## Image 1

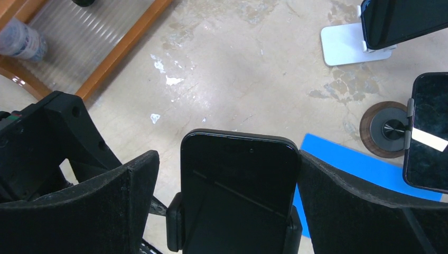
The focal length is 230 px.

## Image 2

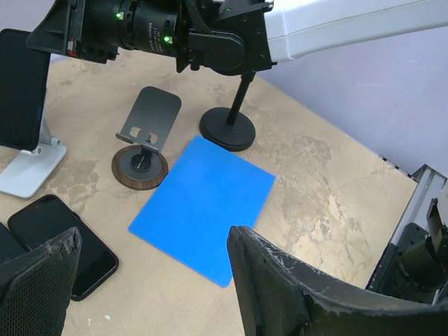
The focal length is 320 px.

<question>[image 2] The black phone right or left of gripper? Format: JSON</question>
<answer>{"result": "left"}</answer>
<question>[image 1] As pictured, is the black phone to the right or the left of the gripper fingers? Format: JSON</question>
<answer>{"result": "right"}</answer>
